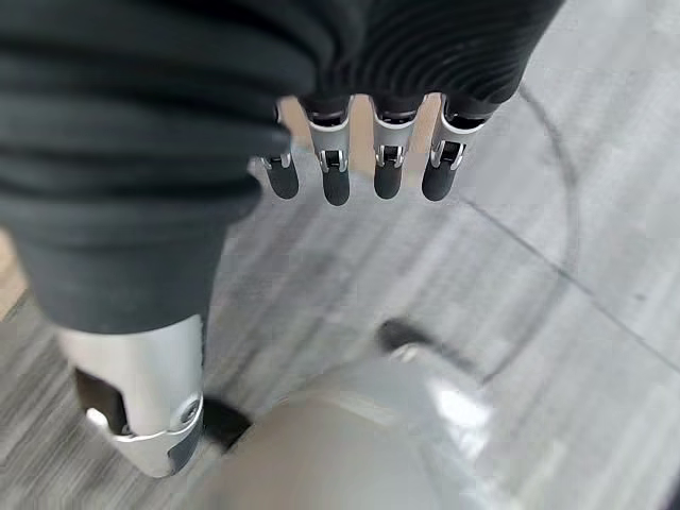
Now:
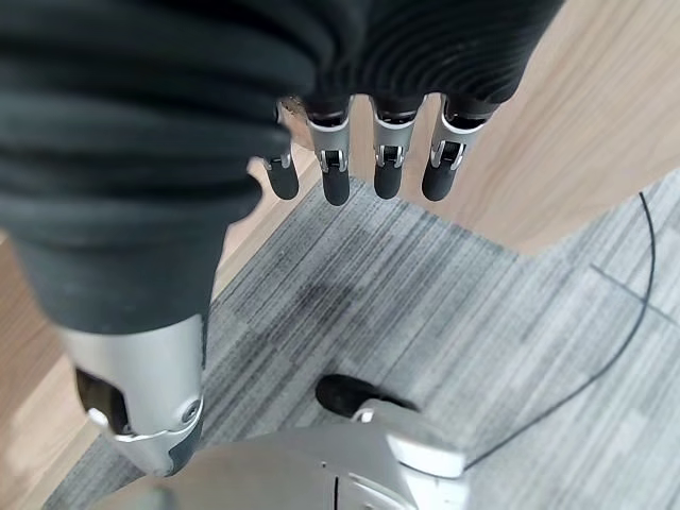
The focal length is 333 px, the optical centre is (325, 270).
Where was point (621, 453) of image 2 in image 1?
[486, 371]
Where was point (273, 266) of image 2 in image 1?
hidden
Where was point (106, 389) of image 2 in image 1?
on the gripper
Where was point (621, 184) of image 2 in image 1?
hidden
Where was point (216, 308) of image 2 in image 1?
hidden
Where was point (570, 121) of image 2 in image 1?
hidden
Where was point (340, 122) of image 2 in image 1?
on the gripper
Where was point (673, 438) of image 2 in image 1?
[534, 357]
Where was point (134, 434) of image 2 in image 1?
on the gripper
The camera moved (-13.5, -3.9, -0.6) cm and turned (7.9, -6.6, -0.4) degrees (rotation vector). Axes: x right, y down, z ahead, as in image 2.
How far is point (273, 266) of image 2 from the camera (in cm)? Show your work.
Same point in image 1: hidden, so can't triangulate
Estimated depth ≈ 66.9 cm
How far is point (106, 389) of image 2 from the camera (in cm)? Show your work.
Same point in image 1: it moves with the camera, so can't triangulate
Estimated depth ≈ 7.0 cm
